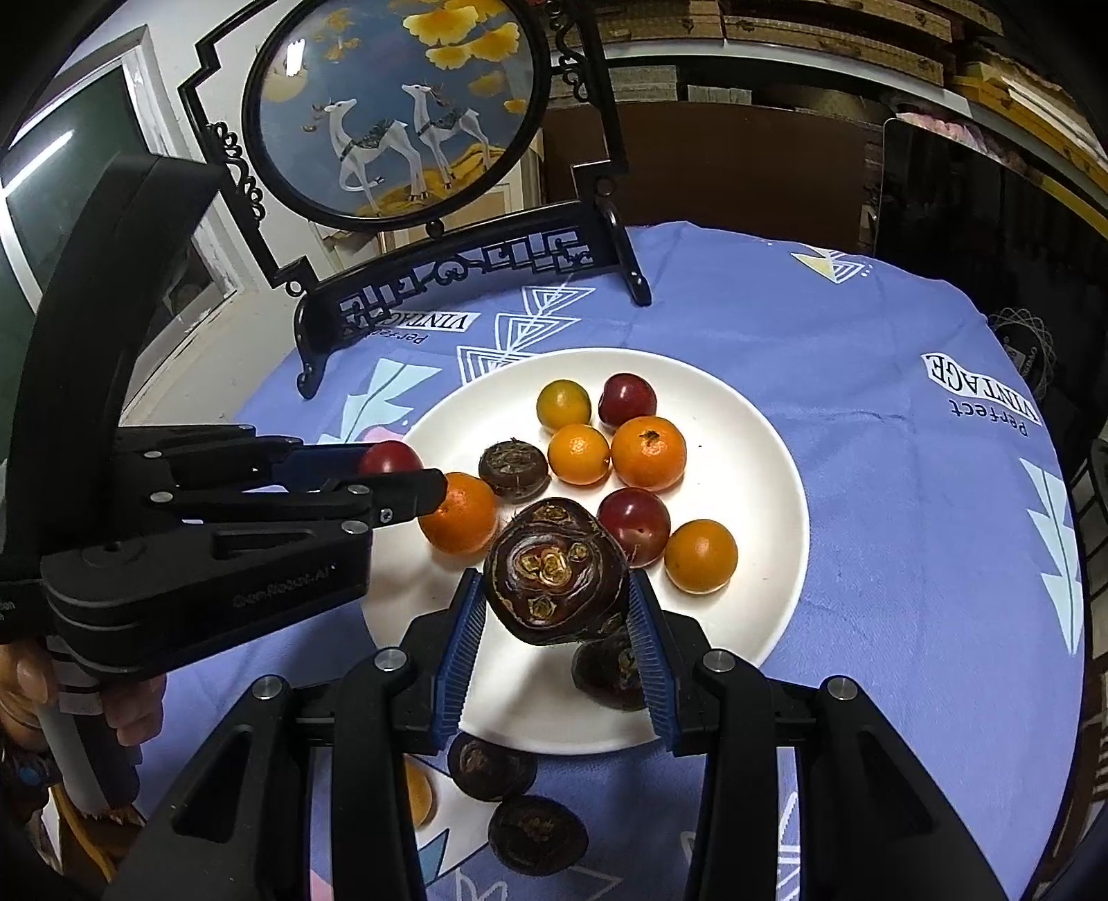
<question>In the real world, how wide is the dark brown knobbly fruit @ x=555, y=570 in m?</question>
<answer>Around 0.038 m</answer>
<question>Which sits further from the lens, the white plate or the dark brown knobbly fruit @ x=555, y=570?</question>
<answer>The white plate</answer>
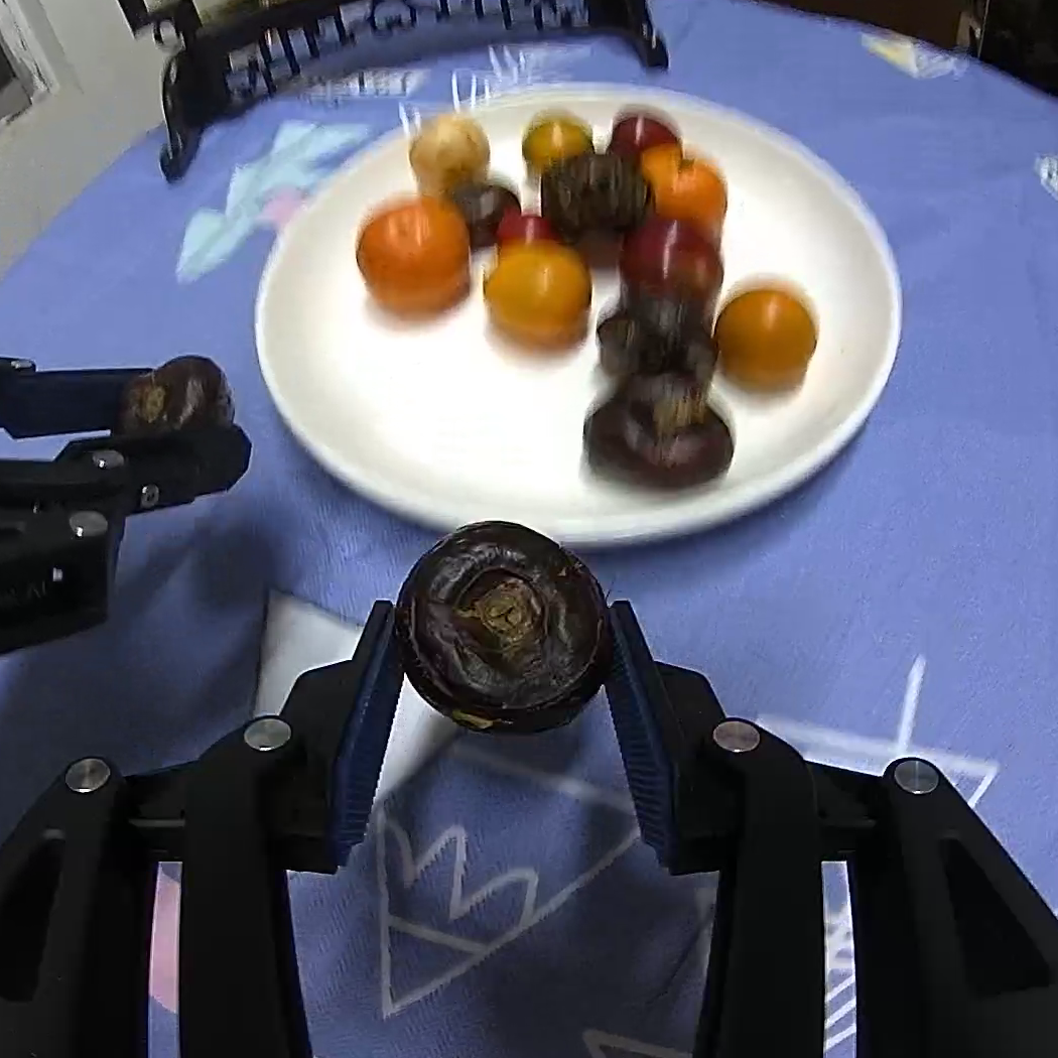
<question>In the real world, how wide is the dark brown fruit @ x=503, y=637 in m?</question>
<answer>Around 0.041 m</answer>
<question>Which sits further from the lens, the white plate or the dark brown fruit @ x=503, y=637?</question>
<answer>The white plate</answer>
